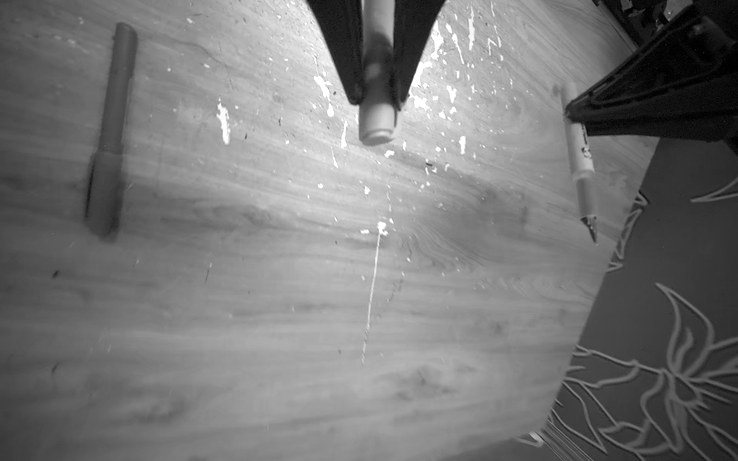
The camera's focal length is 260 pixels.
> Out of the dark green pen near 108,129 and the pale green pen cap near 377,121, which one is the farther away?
The dark green pen.
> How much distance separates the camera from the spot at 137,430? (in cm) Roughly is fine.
24cm.
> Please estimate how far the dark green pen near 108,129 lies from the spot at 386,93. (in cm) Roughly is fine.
21cm.
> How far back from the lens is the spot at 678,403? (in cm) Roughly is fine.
48cm.
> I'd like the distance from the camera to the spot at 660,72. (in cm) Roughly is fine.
17cm.
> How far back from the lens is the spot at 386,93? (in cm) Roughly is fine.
9cm.
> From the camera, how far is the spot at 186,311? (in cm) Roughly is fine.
23cm.
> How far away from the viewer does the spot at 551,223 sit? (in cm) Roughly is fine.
43cm.
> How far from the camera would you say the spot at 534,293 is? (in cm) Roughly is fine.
46cm.
